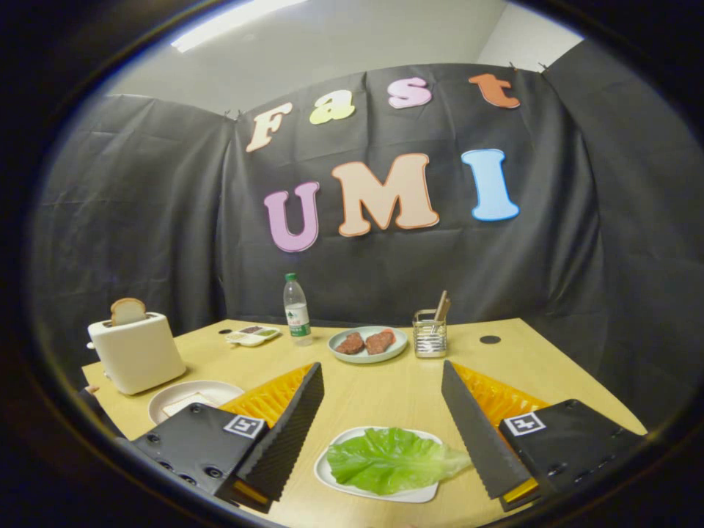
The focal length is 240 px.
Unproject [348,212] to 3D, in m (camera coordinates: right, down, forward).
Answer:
(-0.017, -0.230, 0.917)

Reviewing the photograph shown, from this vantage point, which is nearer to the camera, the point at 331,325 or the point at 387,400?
the point at 387,400

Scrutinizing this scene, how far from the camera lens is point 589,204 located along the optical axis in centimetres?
51.0

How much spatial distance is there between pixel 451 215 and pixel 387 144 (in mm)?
414

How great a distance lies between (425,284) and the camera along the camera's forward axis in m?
0.829

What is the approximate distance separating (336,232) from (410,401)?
0.745 m

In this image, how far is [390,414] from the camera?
32.2 centimetres

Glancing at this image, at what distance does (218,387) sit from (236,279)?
838 millimetres

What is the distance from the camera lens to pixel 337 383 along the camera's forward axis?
45.0 centimetres

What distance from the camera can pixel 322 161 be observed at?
0.949m

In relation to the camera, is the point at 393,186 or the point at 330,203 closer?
the point at 393,186

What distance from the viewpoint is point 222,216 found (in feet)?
3.700

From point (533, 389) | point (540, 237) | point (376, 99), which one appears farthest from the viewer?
point (376, 99)

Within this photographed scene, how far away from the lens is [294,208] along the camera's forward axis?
1.021 m

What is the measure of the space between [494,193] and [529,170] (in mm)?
191

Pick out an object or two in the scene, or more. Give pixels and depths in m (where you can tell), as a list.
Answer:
- white toaster (136, 353)
- crinkled green lettuce leaf (390, 459)
- strip light (228, 23)
- browned bread slice (127, 311)
- wooden table (383, 388): 0.414 m

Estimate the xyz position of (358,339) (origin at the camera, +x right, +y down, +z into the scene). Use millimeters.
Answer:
(15, 241, 646)

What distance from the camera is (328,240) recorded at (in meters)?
0.962
